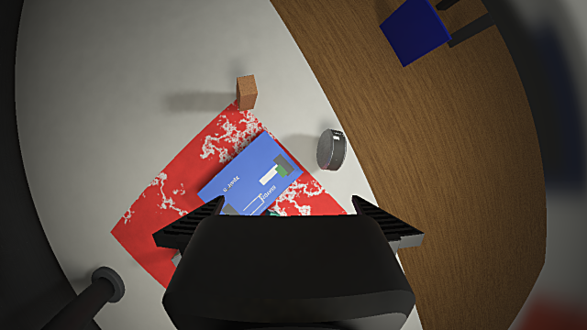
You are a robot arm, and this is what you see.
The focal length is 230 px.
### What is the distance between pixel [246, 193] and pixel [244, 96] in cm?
18.6

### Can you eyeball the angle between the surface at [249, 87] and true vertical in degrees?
90

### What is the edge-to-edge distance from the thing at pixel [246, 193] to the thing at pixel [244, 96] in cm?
5.6

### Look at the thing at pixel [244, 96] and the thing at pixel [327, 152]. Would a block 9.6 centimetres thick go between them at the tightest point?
yes

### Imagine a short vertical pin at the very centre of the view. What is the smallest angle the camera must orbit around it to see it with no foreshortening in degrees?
76

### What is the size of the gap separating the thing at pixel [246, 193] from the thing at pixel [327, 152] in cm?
3.6

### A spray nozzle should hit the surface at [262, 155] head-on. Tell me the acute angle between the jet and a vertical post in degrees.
0

